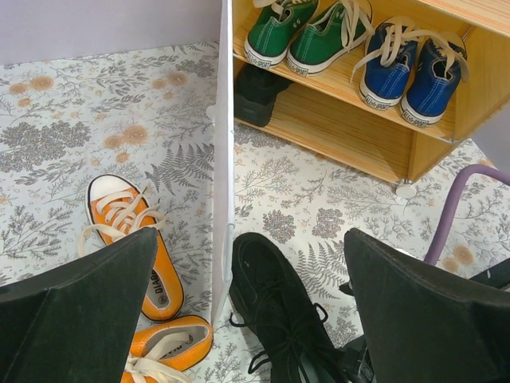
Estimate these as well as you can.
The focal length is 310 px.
Let's figure out how wide the blue shoe @ column 443, row 56 is.
Answer:
About 6.0 cm.
Estimate, in the real 3D scene, the distance from the blue shoe @ column 443, row 56 to the black shoe @ column 268, row 293.
Answer:
Around 43.0 cm, point to point.
